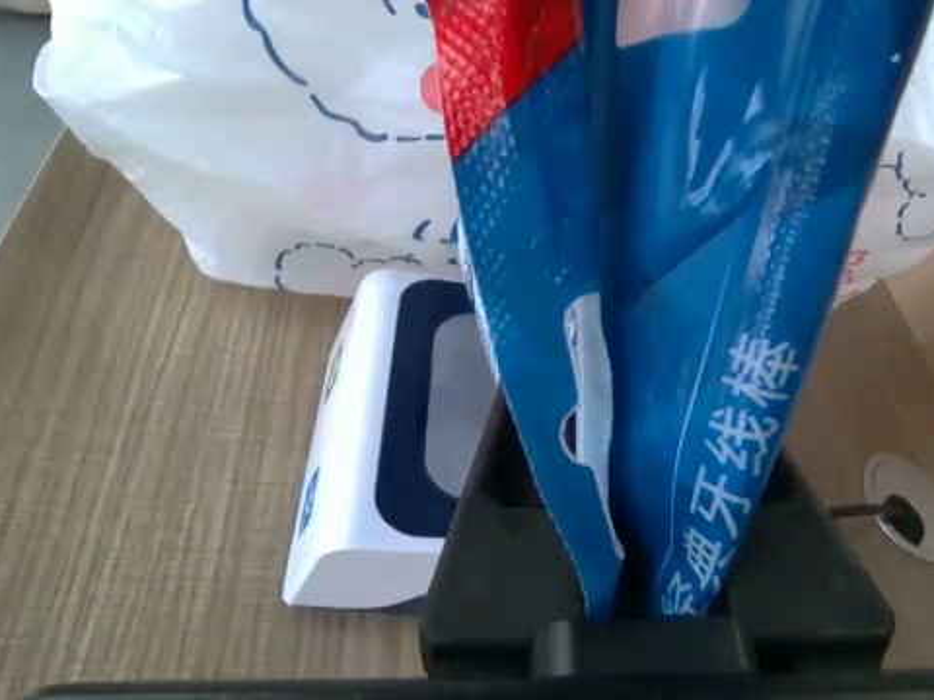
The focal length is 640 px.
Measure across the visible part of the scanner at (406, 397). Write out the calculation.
Real size ≈ 9.5 cm
Opposite edges: (360, 607), (433, 278)
Size in the image = √((433 − 360)² + (607 − 278)²) = 337 px
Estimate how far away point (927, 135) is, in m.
0.206
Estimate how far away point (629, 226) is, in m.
0.064
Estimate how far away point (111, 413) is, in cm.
18.3
